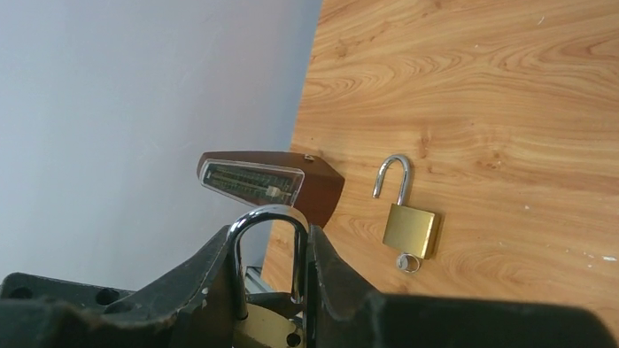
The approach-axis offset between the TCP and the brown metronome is 27.5 cm.
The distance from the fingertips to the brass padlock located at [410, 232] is 31.1 cm.
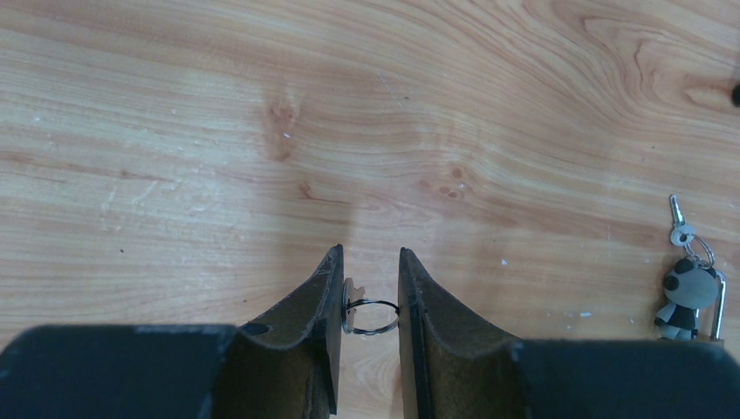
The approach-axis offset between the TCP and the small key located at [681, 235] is 6.1 cm.
